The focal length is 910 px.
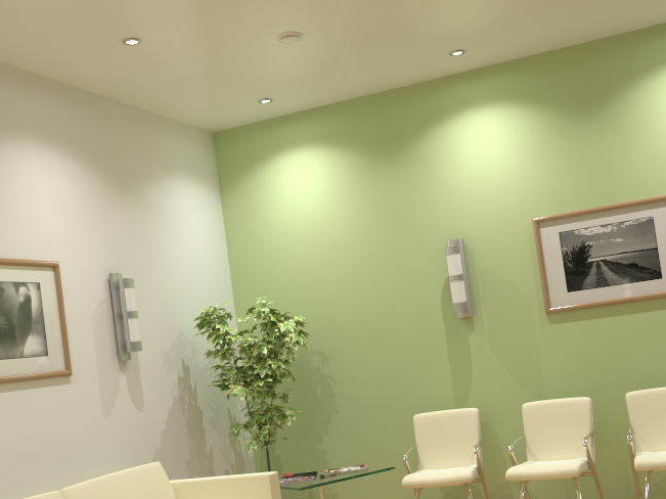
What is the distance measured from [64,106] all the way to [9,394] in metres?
1.93

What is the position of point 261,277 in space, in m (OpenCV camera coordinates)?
(-0.58, 0.23, 7.38)

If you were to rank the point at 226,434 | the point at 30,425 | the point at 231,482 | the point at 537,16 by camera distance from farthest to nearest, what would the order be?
the point at 226,434, the point at 537,16, the point at 231,482, the point at 30,425

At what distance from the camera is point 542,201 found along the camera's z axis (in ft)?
21.4

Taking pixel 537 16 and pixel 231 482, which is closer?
pixel 231 482

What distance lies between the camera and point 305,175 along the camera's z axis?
23.9 ft

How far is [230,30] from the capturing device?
5398 millimetres

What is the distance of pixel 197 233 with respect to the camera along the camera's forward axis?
7.15 m

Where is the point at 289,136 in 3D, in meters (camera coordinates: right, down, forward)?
(-0.35, -0.90, 7.35)

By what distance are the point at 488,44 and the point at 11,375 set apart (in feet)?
12.2

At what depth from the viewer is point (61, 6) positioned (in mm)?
4792

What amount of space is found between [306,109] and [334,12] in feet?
6.59

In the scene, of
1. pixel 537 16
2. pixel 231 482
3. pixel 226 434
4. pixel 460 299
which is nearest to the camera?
pixel 231 482

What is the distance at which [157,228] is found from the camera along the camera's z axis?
6636mm

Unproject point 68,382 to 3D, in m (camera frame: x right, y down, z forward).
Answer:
(-1.59, 0.80, 5.48)

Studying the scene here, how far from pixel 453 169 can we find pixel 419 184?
284mm

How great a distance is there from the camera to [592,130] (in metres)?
6.40

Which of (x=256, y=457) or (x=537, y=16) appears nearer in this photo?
(x=537, y=16)

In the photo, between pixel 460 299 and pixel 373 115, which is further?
pixel 373 115

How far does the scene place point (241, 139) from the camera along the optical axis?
24.7 ft

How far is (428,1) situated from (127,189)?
246 centimetres

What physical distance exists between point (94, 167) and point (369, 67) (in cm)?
200

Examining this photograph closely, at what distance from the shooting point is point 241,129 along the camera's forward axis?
753 centimetres
